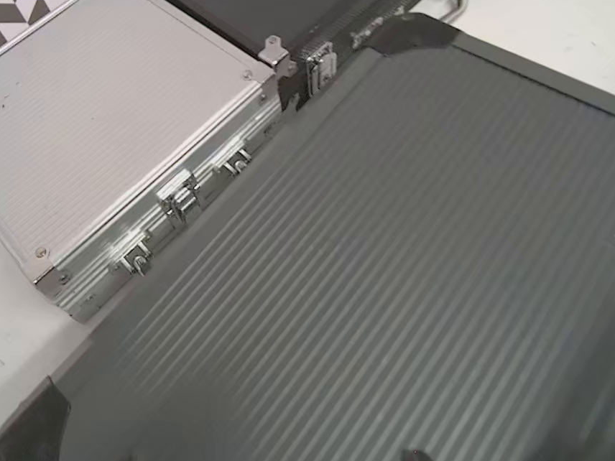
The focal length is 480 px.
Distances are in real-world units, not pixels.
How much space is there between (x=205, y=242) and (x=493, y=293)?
0.136 m

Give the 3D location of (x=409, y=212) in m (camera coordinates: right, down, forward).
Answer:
(0.049, -0.010, 0.257)

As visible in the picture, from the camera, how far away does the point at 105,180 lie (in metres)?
0.286

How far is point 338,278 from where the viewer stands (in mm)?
243

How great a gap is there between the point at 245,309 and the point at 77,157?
0.154 metres

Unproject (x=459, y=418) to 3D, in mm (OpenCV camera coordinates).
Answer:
(58, 69, 218)

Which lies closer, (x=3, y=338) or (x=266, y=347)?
(x=266, y=347)

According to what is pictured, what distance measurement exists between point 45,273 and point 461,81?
0.263m

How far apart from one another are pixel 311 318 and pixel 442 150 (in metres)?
0.111

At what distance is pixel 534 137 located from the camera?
0.895 feet

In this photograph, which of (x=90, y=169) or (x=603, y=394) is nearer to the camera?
(x=603, y=394)

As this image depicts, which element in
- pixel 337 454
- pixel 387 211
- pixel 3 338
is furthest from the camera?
pixel 3 338

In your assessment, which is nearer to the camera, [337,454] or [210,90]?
[337,454]

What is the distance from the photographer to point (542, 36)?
413 mm

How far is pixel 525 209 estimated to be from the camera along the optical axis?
0.838 ft

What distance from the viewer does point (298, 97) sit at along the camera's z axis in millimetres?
347

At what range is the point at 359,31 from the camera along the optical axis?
0.360 meters

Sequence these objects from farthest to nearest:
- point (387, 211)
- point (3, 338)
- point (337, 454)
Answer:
point (3, 338)
point (387, 211)
point (337, 454)

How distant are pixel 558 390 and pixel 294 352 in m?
0.105

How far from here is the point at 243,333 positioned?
232 millimetres

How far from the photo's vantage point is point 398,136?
27.6cm

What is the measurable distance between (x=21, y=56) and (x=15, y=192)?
0.130m

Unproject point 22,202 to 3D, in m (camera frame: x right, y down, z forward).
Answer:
(-0.181, -0.016, 0.281)
